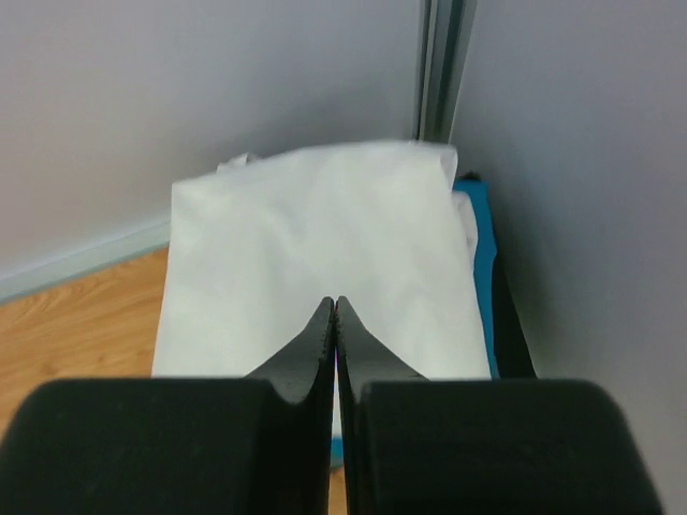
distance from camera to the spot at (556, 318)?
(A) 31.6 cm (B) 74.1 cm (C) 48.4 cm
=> A
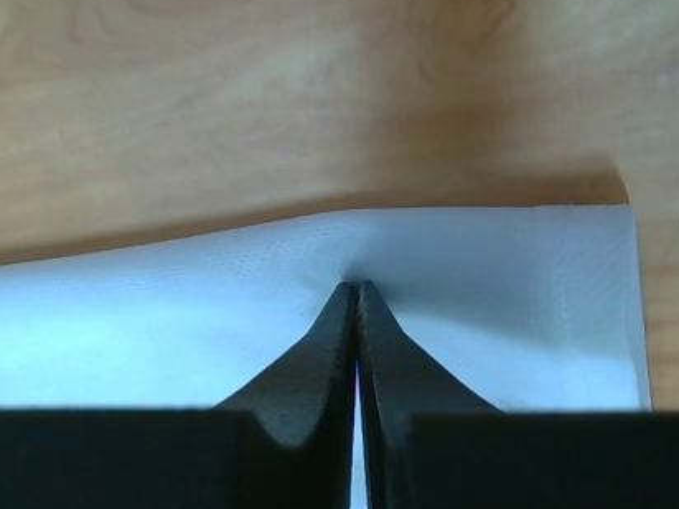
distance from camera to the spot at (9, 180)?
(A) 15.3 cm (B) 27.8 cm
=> A
